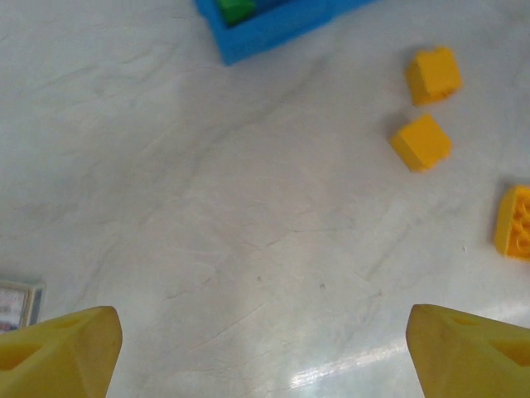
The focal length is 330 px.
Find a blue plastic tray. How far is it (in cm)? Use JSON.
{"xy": [278, 21], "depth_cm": 28.2}
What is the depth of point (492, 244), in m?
0.300
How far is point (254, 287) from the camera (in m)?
0.315
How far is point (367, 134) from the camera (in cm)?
32.0
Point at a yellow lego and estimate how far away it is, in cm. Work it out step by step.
Location: (433, 74)
Edges: (426, 51), (440, 99)
Size in the image = √((440 - 426)² + (99 - 51)²) = 50 px
Physical size ≈ 4.6 cm
Depth = focal length · physical size / size in the image = 330 · 4.6 / 50 = 30.4 cm
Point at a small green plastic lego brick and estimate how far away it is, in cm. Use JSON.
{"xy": [236, 12], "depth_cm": 32.3}
